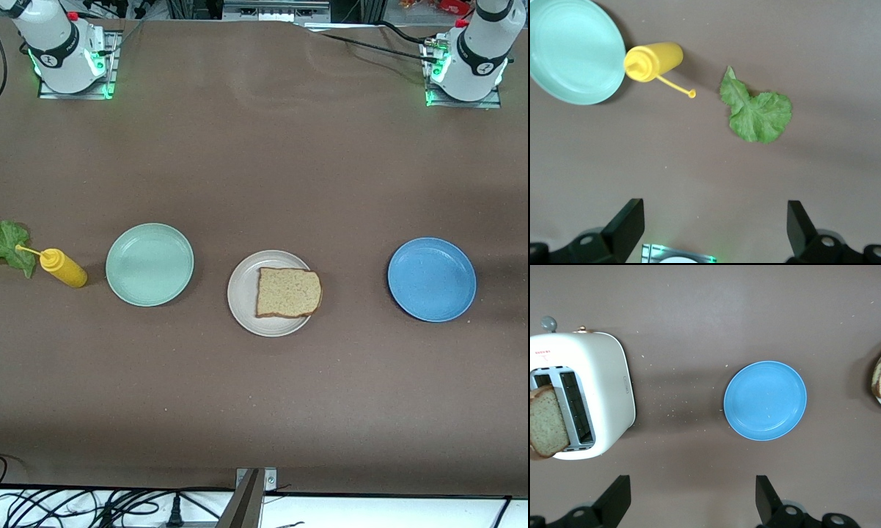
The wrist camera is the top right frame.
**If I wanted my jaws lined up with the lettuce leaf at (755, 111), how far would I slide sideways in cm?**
right: 5.5 cm

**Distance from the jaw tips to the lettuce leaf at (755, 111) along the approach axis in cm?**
31.8 cm

